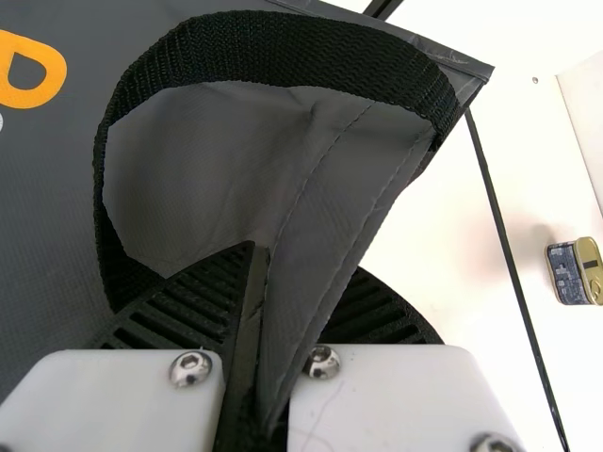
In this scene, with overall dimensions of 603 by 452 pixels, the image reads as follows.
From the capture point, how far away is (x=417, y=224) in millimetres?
468

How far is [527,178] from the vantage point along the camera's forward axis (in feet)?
1.966

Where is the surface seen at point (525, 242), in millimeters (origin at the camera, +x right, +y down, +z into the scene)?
(342, 34, 557)

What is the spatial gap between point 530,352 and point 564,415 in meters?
0.099

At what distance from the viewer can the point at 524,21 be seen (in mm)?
538

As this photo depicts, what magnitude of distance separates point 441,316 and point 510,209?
0.230 metres

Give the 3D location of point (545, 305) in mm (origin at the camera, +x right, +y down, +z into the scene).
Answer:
(364, 128, 543)

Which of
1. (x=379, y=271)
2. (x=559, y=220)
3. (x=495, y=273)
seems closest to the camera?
(x=379, y=271)

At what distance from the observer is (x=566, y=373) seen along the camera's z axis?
52.8 cm

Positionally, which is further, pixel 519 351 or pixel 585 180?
pixel 585 180

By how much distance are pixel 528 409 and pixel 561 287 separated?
19.3 centimetres

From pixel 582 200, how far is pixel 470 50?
1.134 ft

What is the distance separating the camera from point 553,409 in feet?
1.630

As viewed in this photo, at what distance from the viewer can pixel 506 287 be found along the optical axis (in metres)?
0.512

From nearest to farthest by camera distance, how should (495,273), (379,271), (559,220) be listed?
(379,271) < (495,273) < (559,220)

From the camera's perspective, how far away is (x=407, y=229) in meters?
0.458

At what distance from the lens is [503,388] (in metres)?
0.465

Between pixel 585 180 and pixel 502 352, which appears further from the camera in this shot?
pixel 585 180

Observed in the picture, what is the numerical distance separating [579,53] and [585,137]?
0.153 meters

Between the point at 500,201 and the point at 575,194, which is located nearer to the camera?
the point at 500,201

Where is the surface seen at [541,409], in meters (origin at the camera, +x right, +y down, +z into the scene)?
(0.320, 0.253, 0.486)

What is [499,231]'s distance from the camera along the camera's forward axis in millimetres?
536

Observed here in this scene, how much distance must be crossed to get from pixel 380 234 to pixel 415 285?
7.5 cm
